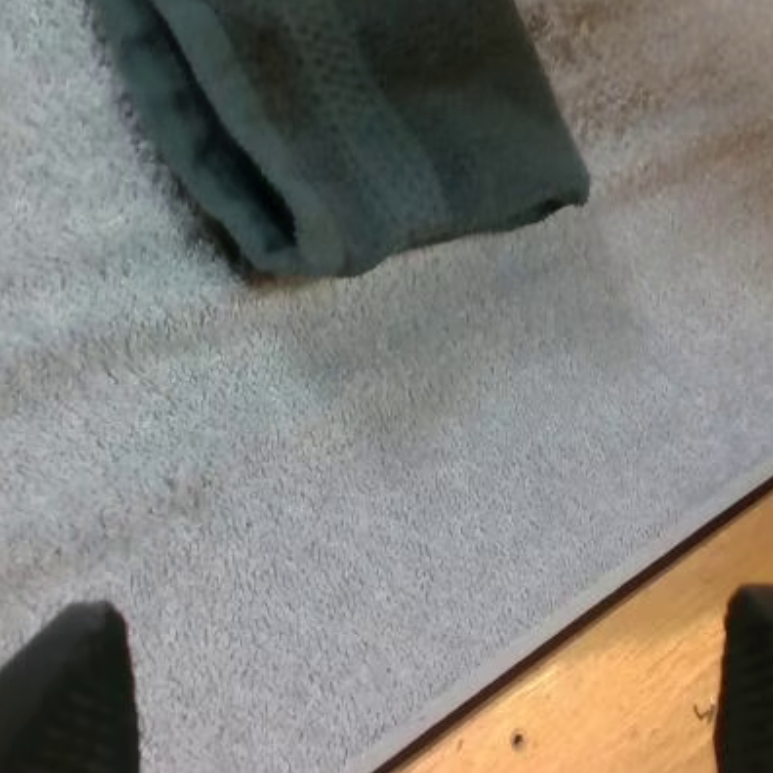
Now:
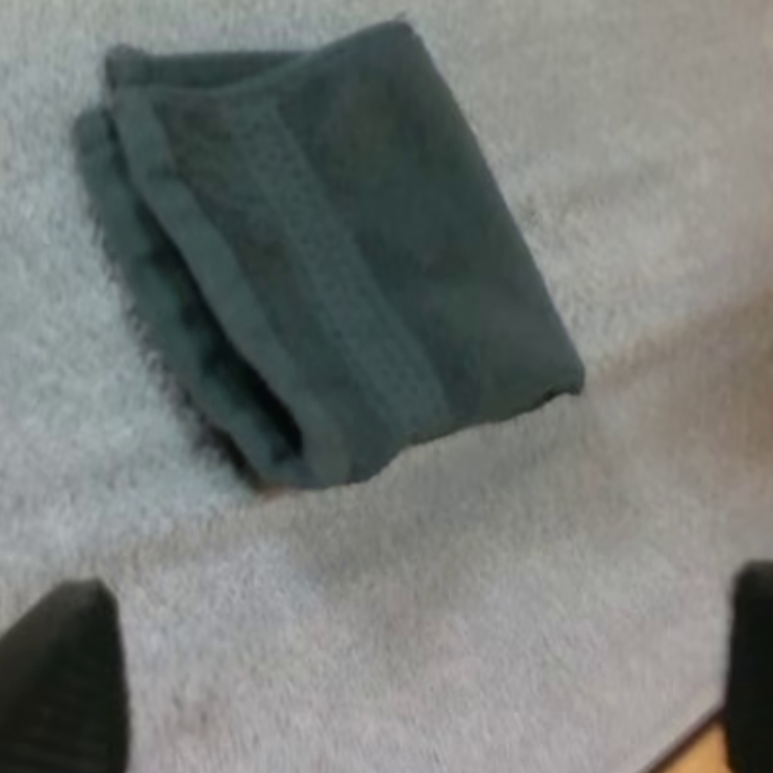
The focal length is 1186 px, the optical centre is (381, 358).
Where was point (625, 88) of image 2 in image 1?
out of view
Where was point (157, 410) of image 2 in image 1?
[149, 201]
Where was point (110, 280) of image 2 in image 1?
[100, 63]
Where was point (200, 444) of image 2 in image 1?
[193, 237]
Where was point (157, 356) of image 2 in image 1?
[149, 146]
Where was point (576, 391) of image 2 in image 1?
[581, 203]
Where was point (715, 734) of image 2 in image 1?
[707, 548]
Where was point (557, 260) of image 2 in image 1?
[567, 73]
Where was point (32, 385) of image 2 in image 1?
[20, 166]
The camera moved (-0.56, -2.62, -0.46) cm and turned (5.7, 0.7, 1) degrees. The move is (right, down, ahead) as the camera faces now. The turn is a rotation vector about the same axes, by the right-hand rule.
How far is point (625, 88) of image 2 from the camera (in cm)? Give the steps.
Same point in image 1: out of view, so can't triangulate
Estimated depth ≈ 52.9 cm
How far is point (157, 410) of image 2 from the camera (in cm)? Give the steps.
Same point in image 1: (149, 201)
Lens distortion: small
Without the rotation = (149, 201) rotated by (-5.7, -0.7, -1) degrees = (134, 324)
Shift in y = 324 − 410 = -86 px
Pixels from centre = 324 − 358 = -34 px
Depth = (focal length × move down − pixels from centre × move ahead) / shift = (1186 × (-2.62) − (-34) × (-0.46)) / (-86) = (-3107.32 − 15.64) / (-86) = -3122.96 / (-86) = 36.3 cm
